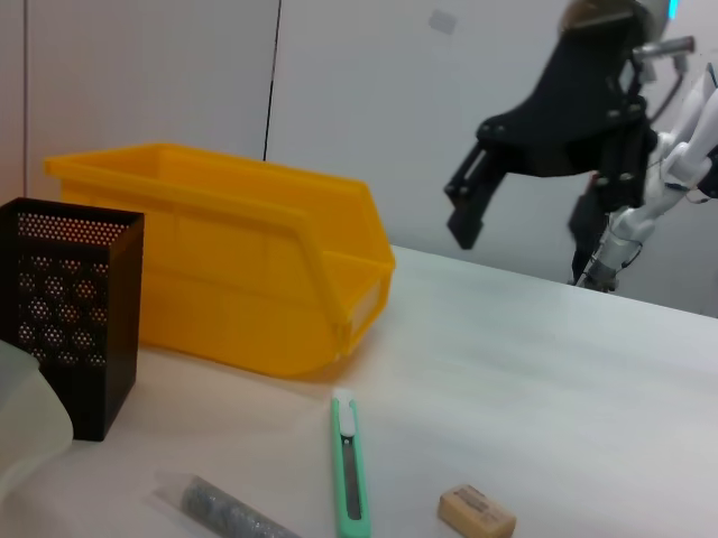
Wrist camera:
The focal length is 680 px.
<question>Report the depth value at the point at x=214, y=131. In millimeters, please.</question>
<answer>Looks like 749 millimeters.</answer>
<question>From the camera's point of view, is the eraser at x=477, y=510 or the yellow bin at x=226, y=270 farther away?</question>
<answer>It would be the yellow bin.</answer>
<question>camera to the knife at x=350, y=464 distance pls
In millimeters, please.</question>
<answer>The depth is 366 millimeters.</answer>
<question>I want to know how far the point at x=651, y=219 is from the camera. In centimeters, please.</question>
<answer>186.7 centimeters.</answer>
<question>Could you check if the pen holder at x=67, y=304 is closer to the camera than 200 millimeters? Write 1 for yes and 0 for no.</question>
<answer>0</answer>
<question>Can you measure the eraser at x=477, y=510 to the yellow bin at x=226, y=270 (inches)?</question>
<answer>roughly 8.3 inches</answer>
